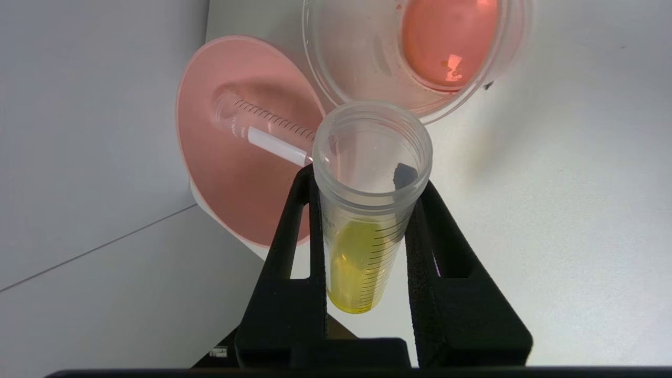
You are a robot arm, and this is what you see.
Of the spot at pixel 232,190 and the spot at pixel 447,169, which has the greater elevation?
The spot at pixel 232,190 is higher.

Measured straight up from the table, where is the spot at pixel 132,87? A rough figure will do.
It's 3 inches up.

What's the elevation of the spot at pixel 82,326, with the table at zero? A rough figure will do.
Its height is 6 inches.

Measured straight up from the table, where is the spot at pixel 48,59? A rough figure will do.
Its height is 5 inches.

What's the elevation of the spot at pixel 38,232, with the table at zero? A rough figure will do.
Its height is 6 inches.

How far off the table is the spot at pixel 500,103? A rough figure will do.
It's 0 inches up.

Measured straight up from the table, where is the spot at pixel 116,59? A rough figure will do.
Its height is 3 inches.

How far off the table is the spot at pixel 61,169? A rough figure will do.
Its height is 5 inches.

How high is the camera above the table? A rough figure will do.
The camera is at 9 inches.

